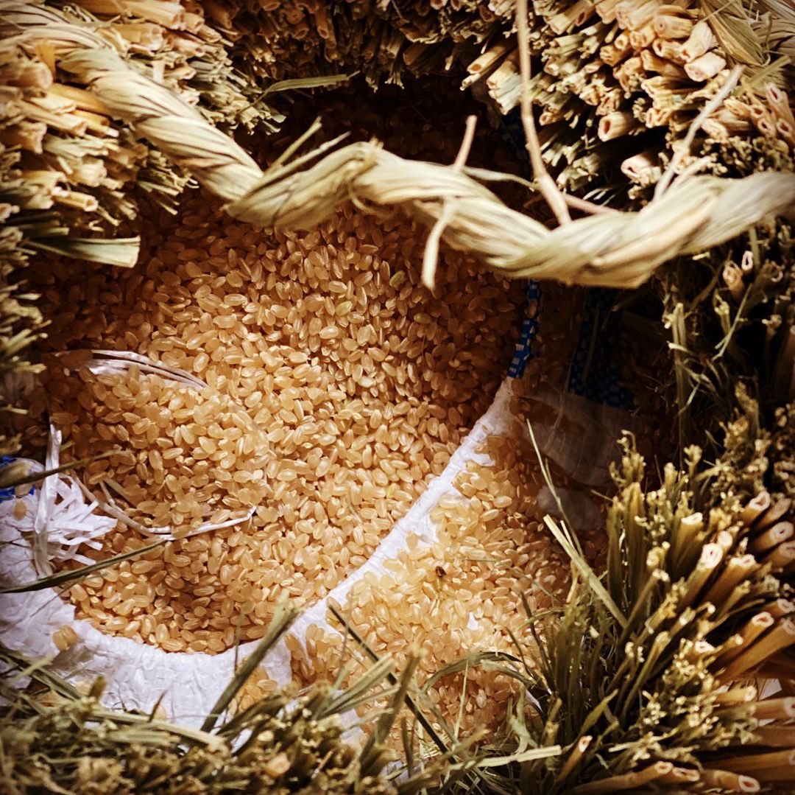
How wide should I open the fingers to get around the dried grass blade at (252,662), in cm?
0.3 cm

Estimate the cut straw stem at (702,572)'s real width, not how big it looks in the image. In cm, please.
0.4 cm

